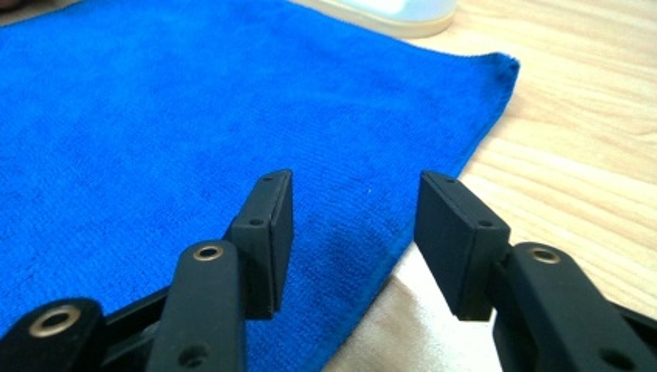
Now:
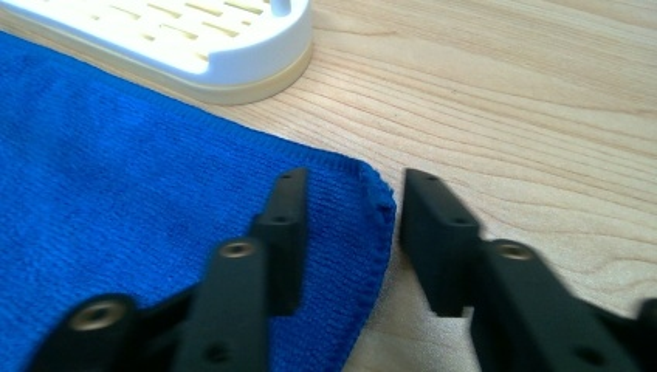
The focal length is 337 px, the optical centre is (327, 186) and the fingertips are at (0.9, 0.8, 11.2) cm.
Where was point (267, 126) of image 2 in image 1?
[428, 45]
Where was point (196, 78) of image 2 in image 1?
[384, 14]
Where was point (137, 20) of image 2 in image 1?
out of view
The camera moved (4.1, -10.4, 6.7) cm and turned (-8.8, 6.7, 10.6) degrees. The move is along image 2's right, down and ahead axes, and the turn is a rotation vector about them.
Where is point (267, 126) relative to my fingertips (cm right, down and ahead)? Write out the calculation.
Same point in image 1: (428, 45)
Lens distortion: small
With the camera's turn undone = (428, 45) rotated by (8.8, -6.7, -10.6) degrees = (359, -30)
Shift in y = -30 - 126 = -156 px
Pixels from centre = -30 - 186 = -216 px
Depth = (focal length · move down - pixels from centre · move ahead) / shift = (337 · (-10.4) - (-216) · 6.7) / (-156) = (-3504.8 - (-1447.2)) / (-156) = -2057.6 / (-156) = 13.2 cm
Right of the camera = (x - centre x) · depth / focal length = (267 - 327) · 13.2 / 337 = -2.4 cm
Down from the camera = (y - centre y) · depth / focal length = (126 - 186) · 13.2 / 337 = -2.4 cm
From the fingertips = (right, down, depth) - fingertips = (-2.4, -2.4, 13.2) - (0.9, 0.8, 11.2) = (-3.3, -3.2, 2.0) cm
If I closed now, would that point be between the fingertips? no
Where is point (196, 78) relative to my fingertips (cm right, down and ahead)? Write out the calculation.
Same point in image 1: (384, 14)
Lens distortion: small
With the camera's turn undone = (384, 14) rotated by (8.8, -6.7, -10.6) degrees = (307, -60)
Shift in y = -60 - 78 = -138 px
Pixels from centre = -60 - 186 = -246 px
Depth = (focal length · move down - pixels from centre · move ahead) / shift = (337 · (-10.4) - (-246) · 6.7) / (-138) = (-3504.8 - (-1648.2)) / (-138) = -1856.6 / (-138) = 13.5 cm
Right of the camera = (x - centre x) · depth / focal length = (196 - 327) · 13.5 / 337 = -5.2 cm
Down from the camera = (y - centre y) · depth / focal length = (78 - 186) · 13.5 / 337 = -4.3 cm
From the fingertips = (right, down, depth) - fingertips = (-5.2, -4.3, 13.5) - (0.9, 0.8, 11.2) = (-6.1, -5.1, 2.3) cm
If I closed now, would that point be between the fingertips? no
